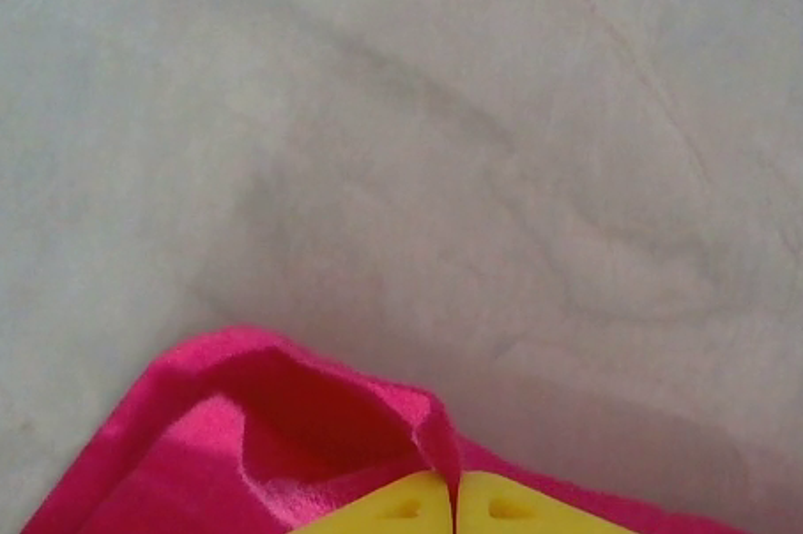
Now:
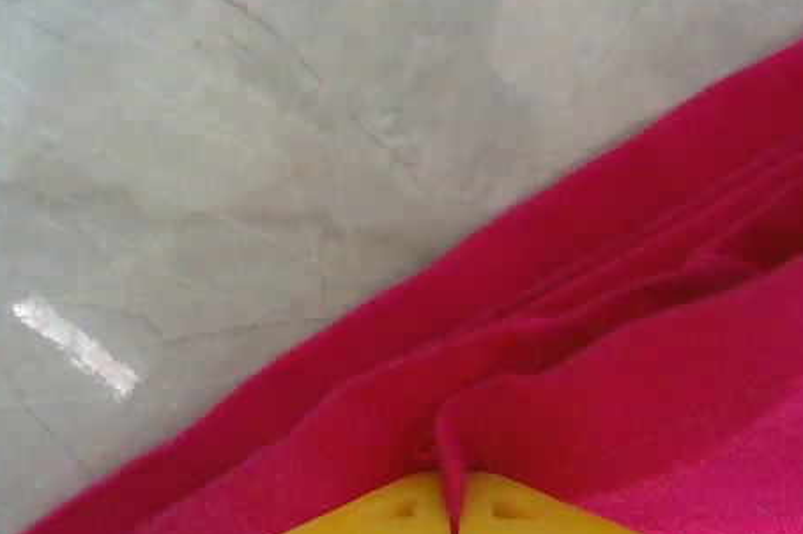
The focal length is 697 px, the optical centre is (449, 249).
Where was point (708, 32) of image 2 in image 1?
out of view
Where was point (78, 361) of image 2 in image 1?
out of view
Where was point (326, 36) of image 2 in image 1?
out of view
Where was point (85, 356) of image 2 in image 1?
out of view
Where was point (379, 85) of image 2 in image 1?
out of view
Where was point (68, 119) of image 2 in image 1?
out of view
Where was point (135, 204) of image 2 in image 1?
out of view
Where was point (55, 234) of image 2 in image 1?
out of view
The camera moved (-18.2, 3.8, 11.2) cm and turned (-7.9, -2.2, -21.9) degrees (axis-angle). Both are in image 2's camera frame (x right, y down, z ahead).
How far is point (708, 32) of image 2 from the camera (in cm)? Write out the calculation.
Same point in image 1: out of view, so can't triangulate
Depth by eye ≈ 8.5 cm
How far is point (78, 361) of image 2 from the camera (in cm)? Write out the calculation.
Same point in image 1: out of view, so can't triangulate
Depth by eye ≈ 8.7 cm
